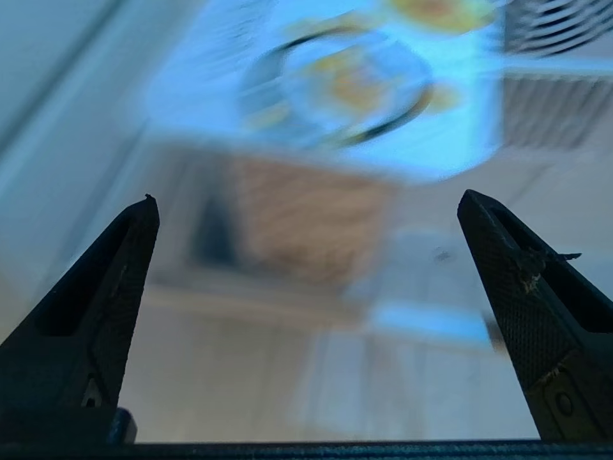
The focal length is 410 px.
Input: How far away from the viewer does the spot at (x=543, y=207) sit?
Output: 29.0 centimeters
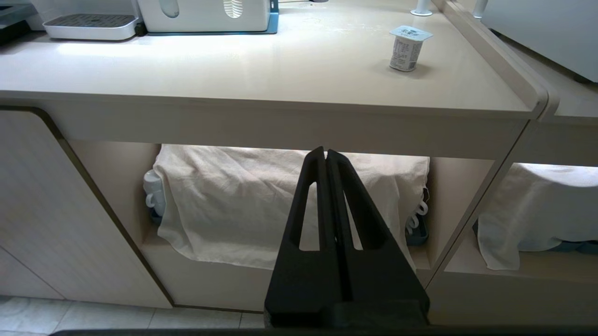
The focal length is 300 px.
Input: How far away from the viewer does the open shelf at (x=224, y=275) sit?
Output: 92.8 centimeters
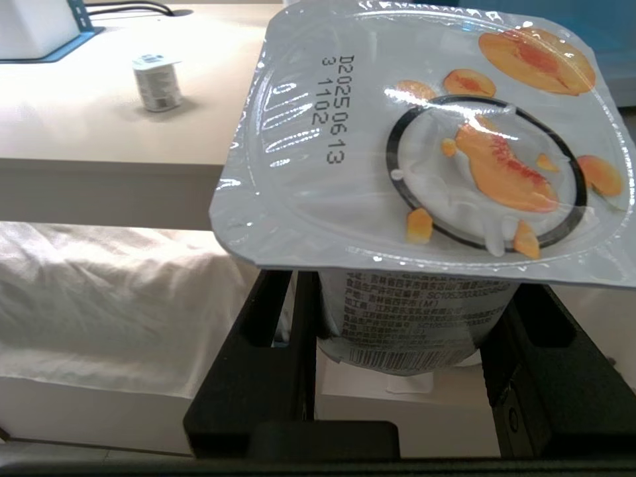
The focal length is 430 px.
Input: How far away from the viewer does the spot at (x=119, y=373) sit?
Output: 88.2 centimeters
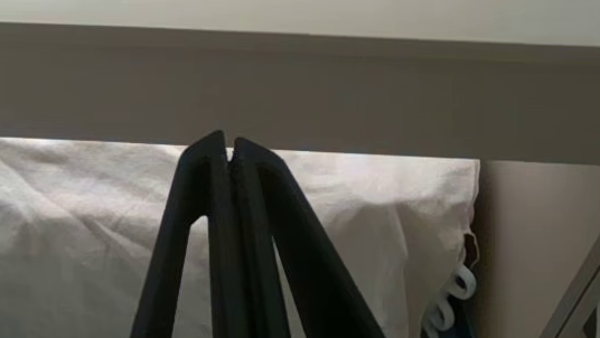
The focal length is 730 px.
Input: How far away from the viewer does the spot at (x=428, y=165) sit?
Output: 83.3 centimeters
